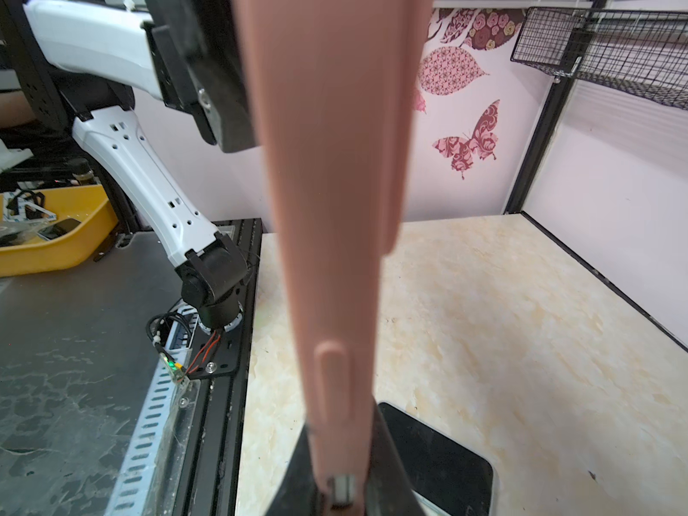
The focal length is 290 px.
Can you measure the spot at pixel (634, 74) to the spot at pixel (264, 231), in centimeters? Digits only.
Answer: 83.4
Can you measure the spot at pixel (589, 47) to the spot at pixel (564, 241), in centimeters? Digits only.
Answer: 40.5
Can you measure the spot at pixel (453, 146) to the spot at pixel (608, 130), in centimeters? Digits only.
Answer: 30.8
